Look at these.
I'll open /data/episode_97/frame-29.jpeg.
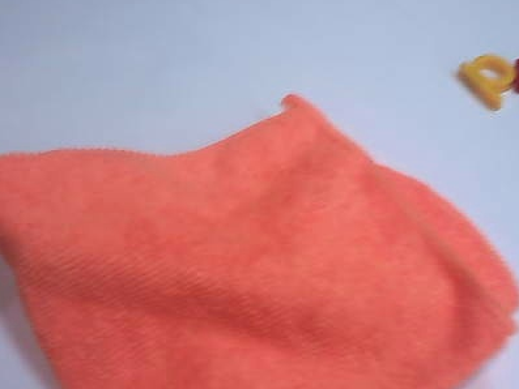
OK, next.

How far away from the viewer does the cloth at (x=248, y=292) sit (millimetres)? The depth is 202 millimeters.
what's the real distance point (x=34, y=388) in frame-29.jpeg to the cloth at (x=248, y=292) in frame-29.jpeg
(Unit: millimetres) Roughly 94 millimeters in a straight line.
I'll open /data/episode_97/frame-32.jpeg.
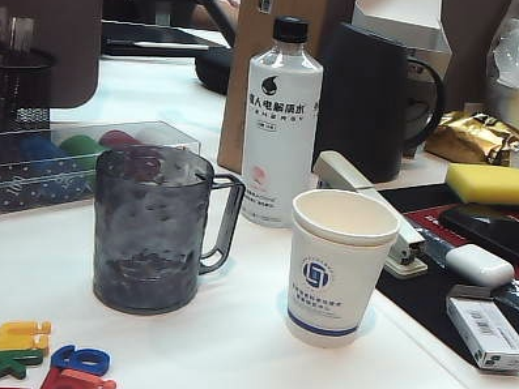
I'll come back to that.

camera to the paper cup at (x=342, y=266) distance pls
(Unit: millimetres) It's 381 millimeters away.
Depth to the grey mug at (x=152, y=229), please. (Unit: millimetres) Somewhere near 393 millimeters.
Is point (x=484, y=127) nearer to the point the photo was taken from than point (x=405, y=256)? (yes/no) no
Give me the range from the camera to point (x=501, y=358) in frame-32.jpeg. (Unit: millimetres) Point (x=501, y=358) in frame-32.jpeg sits about 402 millimeters away.
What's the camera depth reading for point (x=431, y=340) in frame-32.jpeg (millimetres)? About 436 millimeters.
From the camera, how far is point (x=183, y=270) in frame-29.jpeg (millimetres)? Roughly 209 millimeters from the viewpoint.
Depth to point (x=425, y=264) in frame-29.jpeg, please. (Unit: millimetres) Roughly 210 millimeters.
